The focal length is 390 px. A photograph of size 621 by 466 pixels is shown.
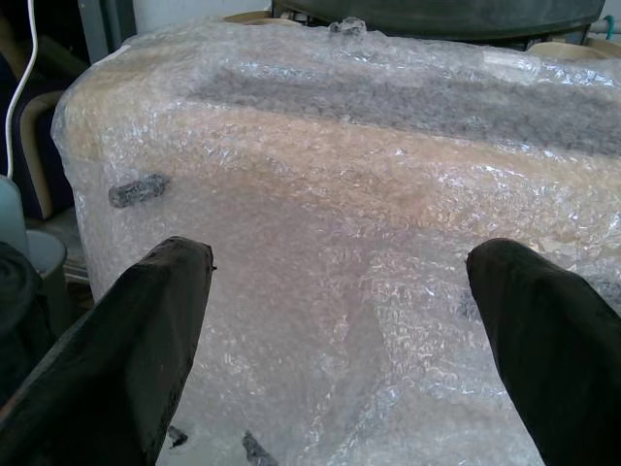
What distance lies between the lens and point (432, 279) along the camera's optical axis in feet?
0.833

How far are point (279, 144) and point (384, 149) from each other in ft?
0.222

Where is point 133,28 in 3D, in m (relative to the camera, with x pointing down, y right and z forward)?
(-0.399, -0.353, 0.800)

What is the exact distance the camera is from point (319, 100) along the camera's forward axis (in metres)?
0.265

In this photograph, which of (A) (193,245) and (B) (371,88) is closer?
(A) (193,245)

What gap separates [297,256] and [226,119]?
0.106m

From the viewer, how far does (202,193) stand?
0.936ft

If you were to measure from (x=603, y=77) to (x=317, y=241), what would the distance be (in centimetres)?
22.1

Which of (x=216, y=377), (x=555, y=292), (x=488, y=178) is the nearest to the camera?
(x=555, y=292)

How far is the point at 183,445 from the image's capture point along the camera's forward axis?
37.4 cm

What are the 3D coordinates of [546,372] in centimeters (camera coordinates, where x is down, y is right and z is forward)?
(2.7, 4.4, 7.1)

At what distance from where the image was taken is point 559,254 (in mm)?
232

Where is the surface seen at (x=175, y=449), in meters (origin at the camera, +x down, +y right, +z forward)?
(0.218, -0.128, 0.380)

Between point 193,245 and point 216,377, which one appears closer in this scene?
point 193,245

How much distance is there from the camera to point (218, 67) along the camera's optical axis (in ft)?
0.968

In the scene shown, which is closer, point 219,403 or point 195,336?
point 195,336

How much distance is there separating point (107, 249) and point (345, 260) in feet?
0.681

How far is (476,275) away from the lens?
0.100 meters

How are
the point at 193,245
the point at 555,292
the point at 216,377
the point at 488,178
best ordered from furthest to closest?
the point at 216,377 → the point at 488,178 → the point at 193,245 → the point at 555,292

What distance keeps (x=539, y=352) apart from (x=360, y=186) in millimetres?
183

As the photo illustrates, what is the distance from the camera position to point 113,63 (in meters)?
0.331

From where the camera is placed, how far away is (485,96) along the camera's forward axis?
258 millimetres

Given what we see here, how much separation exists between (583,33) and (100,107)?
0.583m
